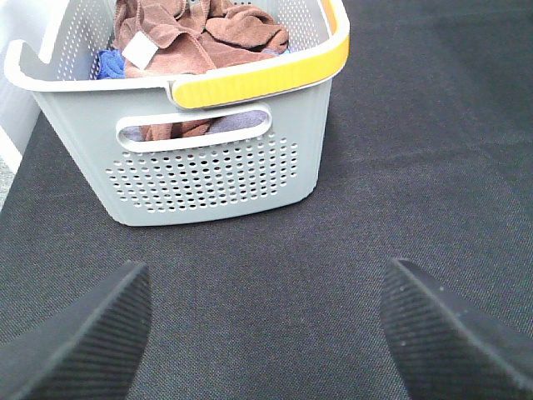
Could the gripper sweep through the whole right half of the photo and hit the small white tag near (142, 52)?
no
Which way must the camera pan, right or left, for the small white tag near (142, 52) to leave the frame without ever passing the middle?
right
